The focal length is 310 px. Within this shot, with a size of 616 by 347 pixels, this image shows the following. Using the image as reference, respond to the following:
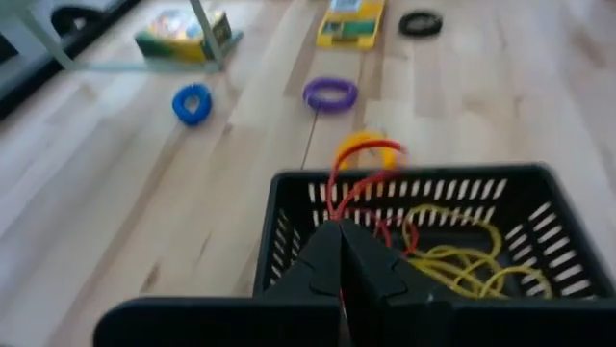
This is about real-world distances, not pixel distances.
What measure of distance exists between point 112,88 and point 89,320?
285 mm

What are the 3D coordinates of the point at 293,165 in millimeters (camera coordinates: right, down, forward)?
(-15, -10, 266)

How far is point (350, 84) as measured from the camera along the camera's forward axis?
31.6 centimetres

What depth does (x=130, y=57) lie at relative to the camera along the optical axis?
1.380ft

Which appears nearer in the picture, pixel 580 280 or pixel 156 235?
pixel 580 280

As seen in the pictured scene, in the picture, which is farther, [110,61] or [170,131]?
[110,61]

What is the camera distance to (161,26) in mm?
407

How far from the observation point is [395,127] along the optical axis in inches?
11.08

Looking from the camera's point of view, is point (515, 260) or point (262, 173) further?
point (262, 173)

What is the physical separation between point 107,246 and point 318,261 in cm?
22.9

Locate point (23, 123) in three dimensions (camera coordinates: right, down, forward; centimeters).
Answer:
(-32.3, -5.9, 34.7)

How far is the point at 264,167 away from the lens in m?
0.269

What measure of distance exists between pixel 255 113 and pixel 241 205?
11.2 cm

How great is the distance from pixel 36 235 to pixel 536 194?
35.7cm

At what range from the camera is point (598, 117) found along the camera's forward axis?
10.34 inches

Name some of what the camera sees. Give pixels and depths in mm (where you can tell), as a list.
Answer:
- basket [423, 188]: 186 mm
- yellow bands [462, 255]
- red rubber band [348, 188]

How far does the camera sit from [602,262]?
13.7 centimetres

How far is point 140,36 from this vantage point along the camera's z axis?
397mm
